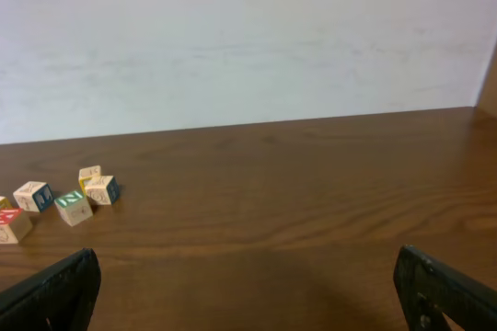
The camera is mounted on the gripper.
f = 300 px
What distance along the pointing axis separates the jaws from the green-faced cube at (72, 207) (millimeters)? A rough figure will do. Just the number. -> 237
What distance along the pointing axis separates the jaws from the red-faced cube at (7, 223) (millimeters)? A rough figure will do. Just the number. -> 205
How far does the red-faced cube at (7, 223) sit to either side of the jaws (millimeters)? A rough figure will do. -> 268 left
